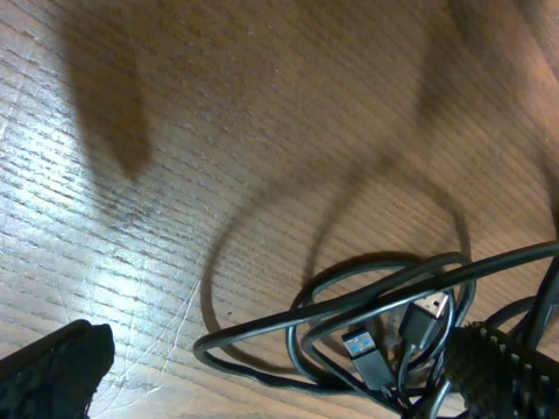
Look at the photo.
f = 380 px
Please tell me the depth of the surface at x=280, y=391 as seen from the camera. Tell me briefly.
That's 18.9 cm.

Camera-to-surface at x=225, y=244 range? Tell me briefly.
That's 14.2 cm.

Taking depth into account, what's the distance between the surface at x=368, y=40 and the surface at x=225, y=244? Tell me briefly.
Roughly 8.6 cm.

